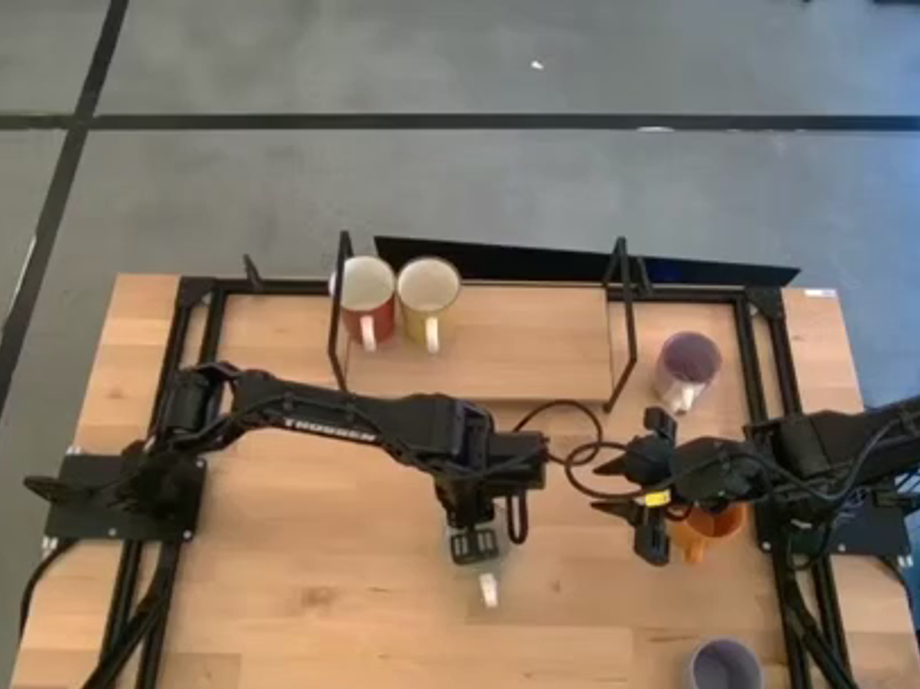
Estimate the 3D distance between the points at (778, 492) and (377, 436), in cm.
40.1
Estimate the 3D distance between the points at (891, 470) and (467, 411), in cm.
51.1
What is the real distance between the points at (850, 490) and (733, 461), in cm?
29.5
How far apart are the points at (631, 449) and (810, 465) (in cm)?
17.9
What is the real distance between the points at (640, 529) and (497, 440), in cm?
18.9
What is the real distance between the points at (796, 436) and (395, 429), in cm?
40.2
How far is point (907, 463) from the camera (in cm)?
83.4
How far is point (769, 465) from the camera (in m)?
0.725
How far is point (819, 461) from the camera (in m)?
0.711
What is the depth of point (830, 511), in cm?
90.2
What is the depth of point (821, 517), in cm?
91.8
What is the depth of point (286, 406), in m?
0.690
